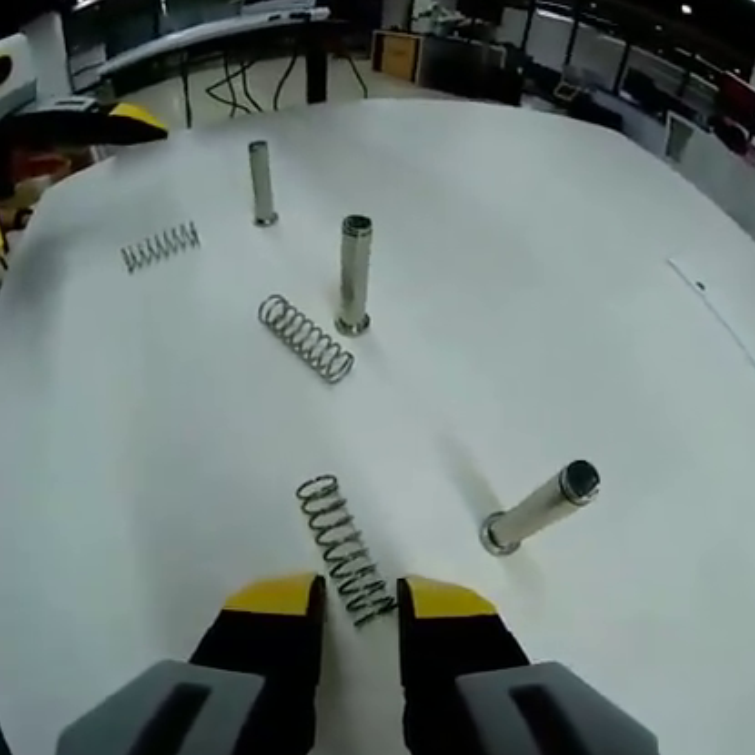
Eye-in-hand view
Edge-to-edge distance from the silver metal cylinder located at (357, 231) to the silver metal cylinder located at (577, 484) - 10.2 cm
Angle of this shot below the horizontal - 54°
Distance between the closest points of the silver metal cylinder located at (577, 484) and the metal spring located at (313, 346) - 8.5 cm
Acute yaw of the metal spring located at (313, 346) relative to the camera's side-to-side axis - 45°
